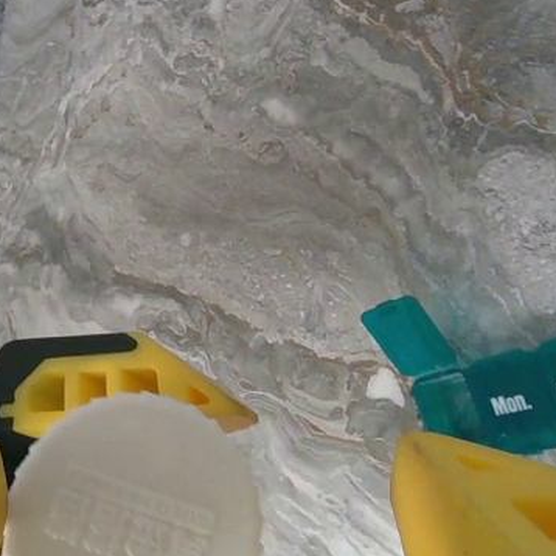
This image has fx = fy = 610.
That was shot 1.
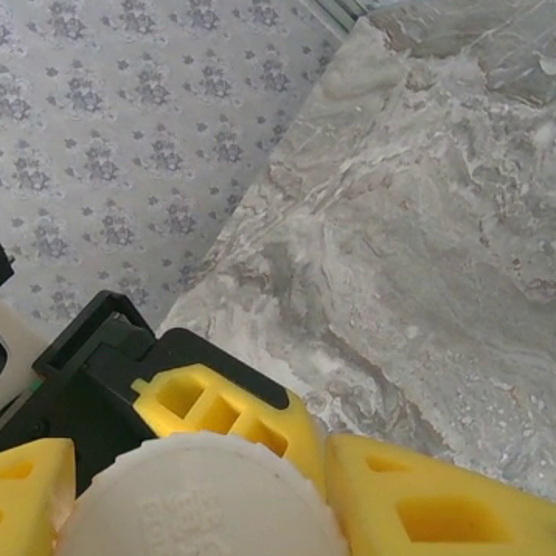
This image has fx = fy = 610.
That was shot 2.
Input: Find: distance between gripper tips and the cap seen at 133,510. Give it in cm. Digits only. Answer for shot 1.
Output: 1.2
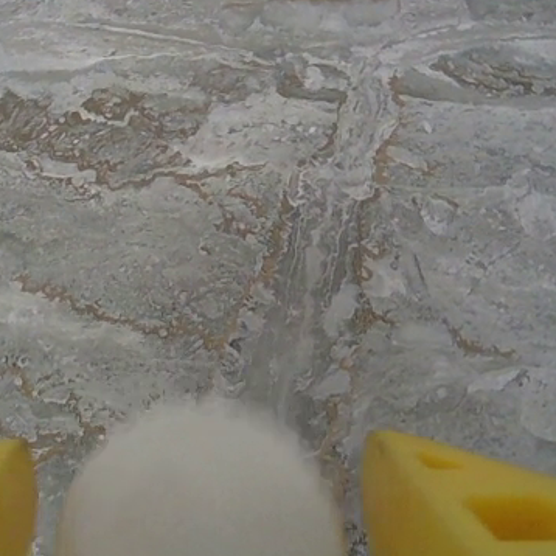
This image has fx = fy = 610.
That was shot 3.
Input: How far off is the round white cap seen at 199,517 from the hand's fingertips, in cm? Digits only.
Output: 0.9
